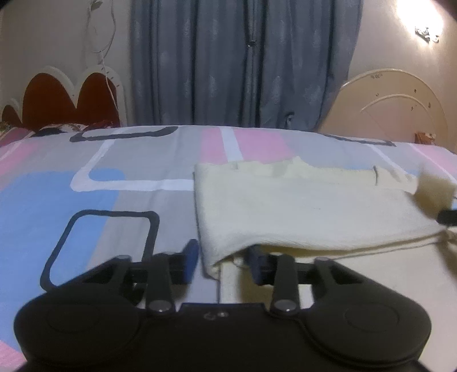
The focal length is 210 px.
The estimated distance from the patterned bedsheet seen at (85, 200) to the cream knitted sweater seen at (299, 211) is 0.238 m.
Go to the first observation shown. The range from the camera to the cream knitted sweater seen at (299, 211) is 0.197 m.
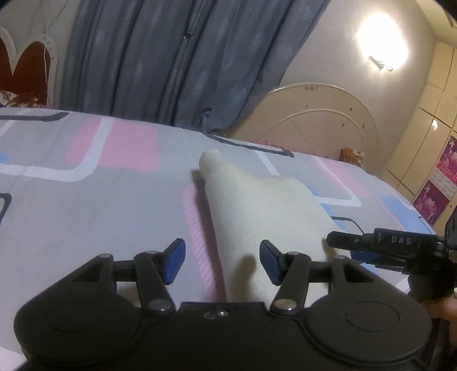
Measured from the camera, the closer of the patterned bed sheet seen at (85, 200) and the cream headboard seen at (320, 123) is the patterned bed sheet.
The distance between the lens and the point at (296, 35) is 0.975 m.
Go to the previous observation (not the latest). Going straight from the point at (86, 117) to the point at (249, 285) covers 1.462 m.
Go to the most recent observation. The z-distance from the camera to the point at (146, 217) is 0.226 m.
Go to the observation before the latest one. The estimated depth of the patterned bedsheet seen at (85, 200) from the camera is 0.216 m.
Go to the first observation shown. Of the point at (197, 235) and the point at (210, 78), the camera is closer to the point at (197, 235).
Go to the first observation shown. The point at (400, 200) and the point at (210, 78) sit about 1.133 m from each other.
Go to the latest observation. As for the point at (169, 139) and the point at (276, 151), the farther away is the point at (276, 151).
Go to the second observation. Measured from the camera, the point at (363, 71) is 1.304 m away.
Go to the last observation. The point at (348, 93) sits 1.394 m from the camera.
